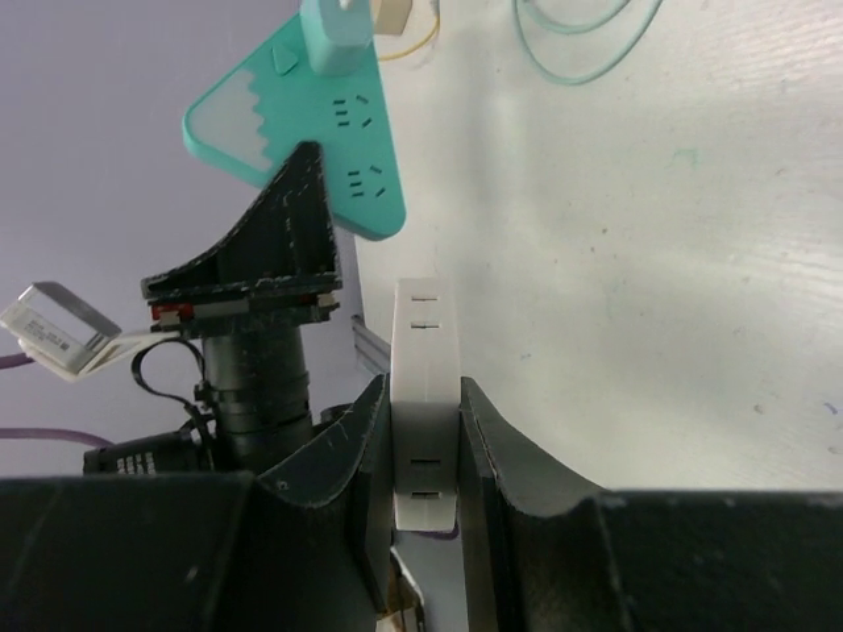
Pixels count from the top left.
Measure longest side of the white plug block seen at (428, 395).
Around 6.8cm, longest side.
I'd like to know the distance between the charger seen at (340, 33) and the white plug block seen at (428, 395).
Estimated: 21.7cm.
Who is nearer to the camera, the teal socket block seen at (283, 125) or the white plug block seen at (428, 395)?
The white plug block is nearer.
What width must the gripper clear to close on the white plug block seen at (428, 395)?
About 1.5cm across.
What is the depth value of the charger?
Approximately 25.6cm.
